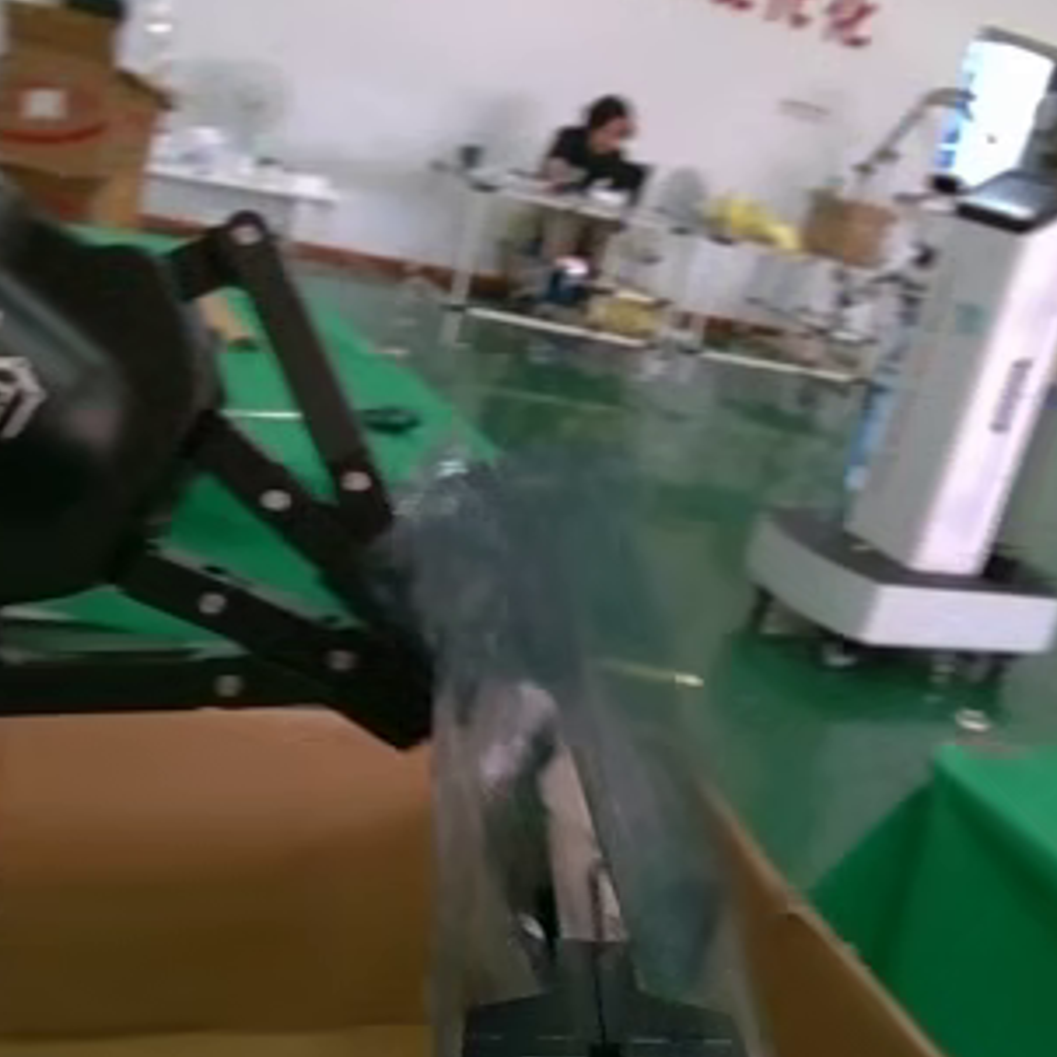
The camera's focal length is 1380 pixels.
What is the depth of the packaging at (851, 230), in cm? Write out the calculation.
Actual size: about 37.2 cm
Edge pixels: (805, 218), (886, 239)
Apparent size = sqrt((886 - 805)^2 + (239 - 218)^2) = 84 px
Distance from the camera = focal length * actual size / apparent size = 1380 * 37.2 / 84 = 611.1 cm
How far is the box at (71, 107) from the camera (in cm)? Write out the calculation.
Actual size: about 38.8 cm
Edge pixels: (52, 172), (98, 18)
Apparent size = sqrt((98 - 52)^2 + (172 - 18)^2) = 161 px
Distance from the camera = focal length * actual size / apparent size = 1380 * 38.8 / 161 = 332.6 cm
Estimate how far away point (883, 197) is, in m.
6.767
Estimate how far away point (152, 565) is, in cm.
26.4
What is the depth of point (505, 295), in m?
6.090
